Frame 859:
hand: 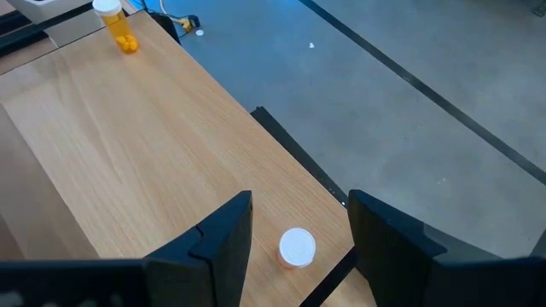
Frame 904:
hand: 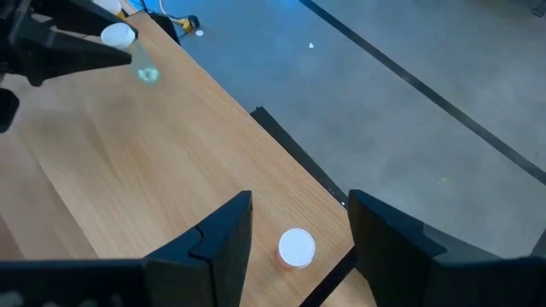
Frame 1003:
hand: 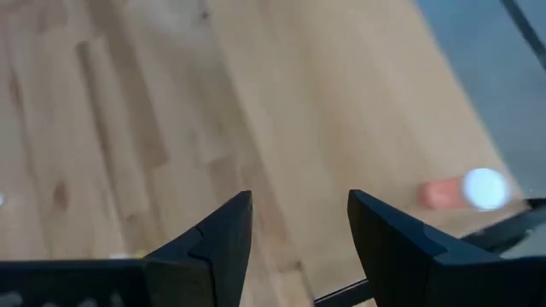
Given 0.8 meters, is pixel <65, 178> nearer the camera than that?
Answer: yes
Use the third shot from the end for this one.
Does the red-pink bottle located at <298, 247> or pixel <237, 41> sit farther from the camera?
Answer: pixel <237, 41>
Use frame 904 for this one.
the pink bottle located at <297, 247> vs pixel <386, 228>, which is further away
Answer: the pink bottle located at <297, 247>
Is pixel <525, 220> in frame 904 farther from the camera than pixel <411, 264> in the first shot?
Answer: yes
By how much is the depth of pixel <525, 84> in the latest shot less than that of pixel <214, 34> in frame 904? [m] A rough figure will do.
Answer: 0.38 meters
